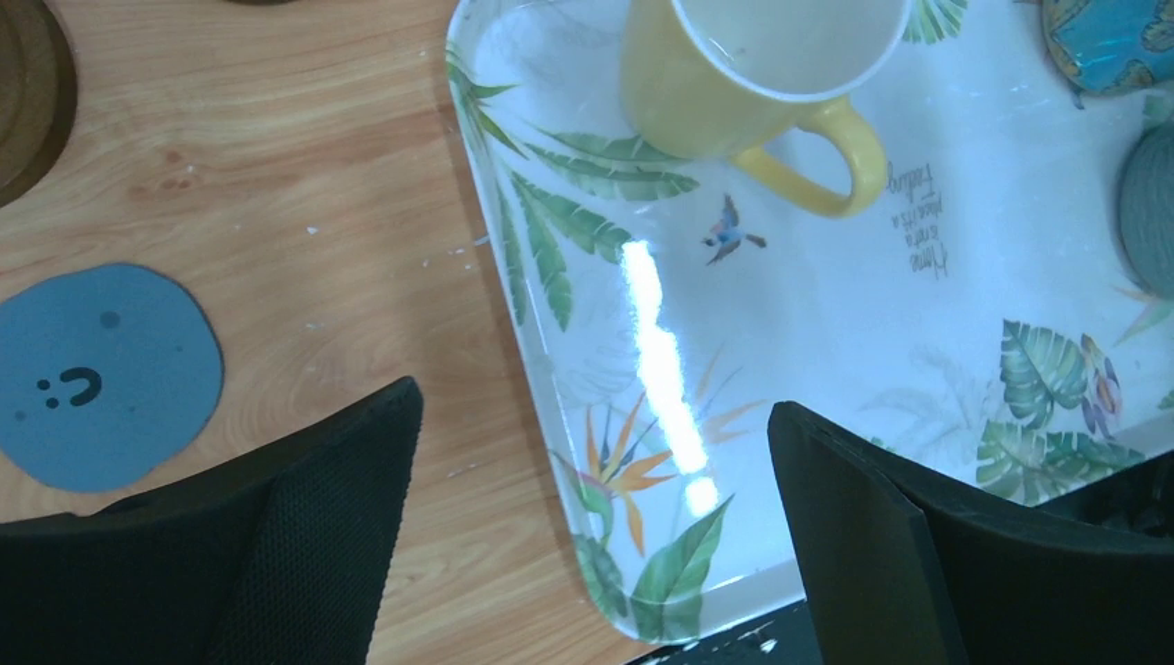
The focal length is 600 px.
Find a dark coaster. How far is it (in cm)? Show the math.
Position in the image: (1147, 180)
Opposite edges: (1146, 135), (1146, 286)
Apparent span = 286 − 135 = 151 px
Physical span ≈ 8.3 cm
Depth = focal length × physical span ÷ apparent span = 600 × 8.3 ÷ 151 = 33.0 cm
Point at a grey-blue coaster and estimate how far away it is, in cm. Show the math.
Position in the image: (111, 363)
Opposite edges: (111, 265), (111, 488)
Apparent span = 488 − 265 = 223 px
Physical span ≈ 8.8 cm
Depth = focal length × physical span ÷ apparent span = 600 × 8.8 ÷ 223 = 23.7 cm
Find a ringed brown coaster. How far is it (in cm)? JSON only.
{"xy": [38, 75], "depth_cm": 21.7}
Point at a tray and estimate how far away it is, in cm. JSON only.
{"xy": [943, 317], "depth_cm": 30.8}
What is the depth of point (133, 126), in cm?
23.2
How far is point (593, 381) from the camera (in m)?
0.27
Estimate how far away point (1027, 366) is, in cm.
32.1
